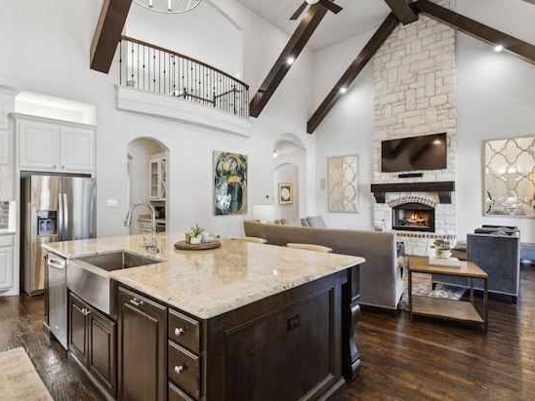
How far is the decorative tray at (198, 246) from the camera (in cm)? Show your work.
Opposite edges: (174, 246), (221, 245)
Actual span ≈ 39.0 cm
Apparent span = √((221 - 174)² + (246 - 245)²) = 47 px
Focal length ≈ 300 px
Distance = focal length · actual span / apparent span = 300 · 39.0 / 47 = 248.9 cm
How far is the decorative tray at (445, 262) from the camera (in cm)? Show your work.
Opposite edges: (428, 260), (462, 263)
Actual span ≈ 38.6 cm
Apparent span = √((462 - 428)² + (263 - 260)²) = 34 px
Distance = focal length · actual span / apparent span = 300 · 38.6 / 34 = 340.6 cm
